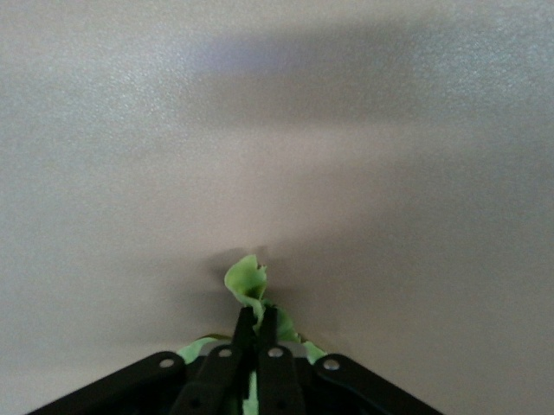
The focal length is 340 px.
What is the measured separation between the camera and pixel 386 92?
4.79 inches

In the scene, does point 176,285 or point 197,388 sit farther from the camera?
point 176,285

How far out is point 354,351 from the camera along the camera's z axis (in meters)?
0.16

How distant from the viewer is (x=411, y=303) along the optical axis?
0.15m

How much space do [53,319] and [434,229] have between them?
0.18 metres

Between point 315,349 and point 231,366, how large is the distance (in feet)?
0.18

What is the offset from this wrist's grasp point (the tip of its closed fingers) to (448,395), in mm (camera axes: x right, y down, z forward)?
(97, 33, 7)

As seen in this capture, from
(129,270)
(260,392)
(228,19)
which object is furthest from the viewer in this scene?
(129,270)

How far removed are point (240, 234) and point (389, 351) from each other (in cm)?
9.3

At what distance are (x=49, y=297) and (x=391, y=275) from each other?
0.513 ft

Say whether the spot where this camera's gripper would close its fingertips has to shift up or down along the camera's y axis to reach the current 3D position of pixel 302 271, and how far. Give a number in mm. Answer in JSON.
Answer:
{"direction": "up", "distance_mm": 36}

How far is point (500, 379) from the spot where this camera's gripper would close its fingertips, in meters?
0.12

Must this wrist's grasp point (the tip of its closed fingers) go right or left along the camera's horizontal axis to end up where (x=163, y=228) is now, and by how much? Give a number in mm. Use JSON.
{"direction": "left", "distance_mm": 39}

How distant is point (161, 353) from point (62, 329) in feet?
0.25

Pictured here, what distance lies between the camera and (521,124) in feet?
0.41

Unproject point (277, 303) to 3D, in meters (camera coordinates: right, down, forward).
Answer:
(-0.001, 0.042, 0.153)

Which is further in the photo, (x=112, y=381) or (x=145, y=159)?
(x=145, y=159)

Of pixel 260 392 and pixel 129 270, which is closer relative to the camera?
pixel 260 392

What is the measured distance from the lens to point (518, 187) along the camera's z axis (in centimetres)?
13.3

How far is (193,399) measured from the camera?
90 mm

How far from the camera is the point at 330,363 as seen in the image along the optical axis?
0.361ft

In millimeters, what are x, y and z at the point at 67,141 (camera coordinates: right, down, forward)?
(-82, -27, 129)

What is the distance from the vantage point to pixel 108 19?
0.376 feet

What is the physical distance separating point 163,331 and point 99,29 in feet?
0.42

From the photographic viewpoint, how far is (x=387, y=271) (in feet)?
0.48

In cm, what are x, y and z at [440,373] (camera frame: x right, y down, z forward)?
(8.0, 8.1, 16.6)

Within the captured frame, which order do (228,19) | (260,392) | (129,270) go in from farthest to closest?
(129,270), (228,19), (260,392)
